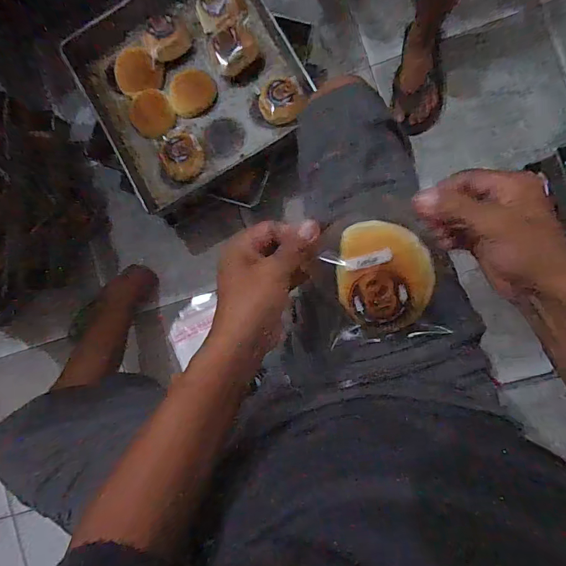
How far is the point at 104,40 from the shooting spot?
77.3 centimetres

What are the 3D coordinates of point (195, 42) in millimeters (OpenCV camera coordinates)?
(-181, -494, 817)

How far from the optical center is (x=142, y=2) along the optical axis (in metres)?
0.77

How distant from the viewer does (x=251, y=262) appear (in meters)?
0.36

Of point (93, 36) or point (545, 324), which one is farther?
point (93, 36)

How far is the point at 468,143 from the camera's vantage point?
886 mm

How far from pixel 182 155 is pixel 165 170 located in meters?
0.05

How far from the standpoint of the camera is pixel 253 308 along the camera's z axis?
0.35 metres

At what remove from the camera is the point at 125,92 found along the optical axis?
805mm

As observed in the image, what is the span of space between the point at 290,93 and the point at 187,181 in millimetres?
274

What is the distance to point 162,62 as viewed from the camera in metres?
0.81

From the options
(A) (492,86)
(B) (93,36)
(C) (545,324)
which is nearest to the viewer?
(C) (545,324)

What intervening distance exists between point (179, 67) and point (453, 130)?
2.009 ft

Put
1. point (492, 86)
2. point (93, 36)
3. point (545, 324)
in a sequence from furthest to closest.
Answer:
point (492, 86)
point (93, 36)
point (545, 324)

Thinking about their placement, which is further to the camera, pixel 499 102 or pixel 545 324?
pixel 499 102

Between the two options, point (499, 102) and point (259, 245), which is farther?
point (499, 102)

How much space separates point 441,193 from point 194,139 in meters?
0.61

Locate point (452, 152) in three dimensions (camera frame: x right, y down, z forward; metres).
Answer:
(0.388, -0.300, 0.908)

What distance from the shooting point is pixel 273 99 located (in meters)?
0.80

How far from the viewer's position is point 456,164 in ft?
2.99

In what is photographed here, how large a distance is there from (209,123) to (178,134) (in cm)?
6.9

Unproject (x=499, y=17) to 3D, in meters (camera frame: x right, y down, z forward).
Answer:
(0.426, -0.520, 0.779)

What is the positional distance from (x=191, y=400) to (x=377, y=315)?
177 mm
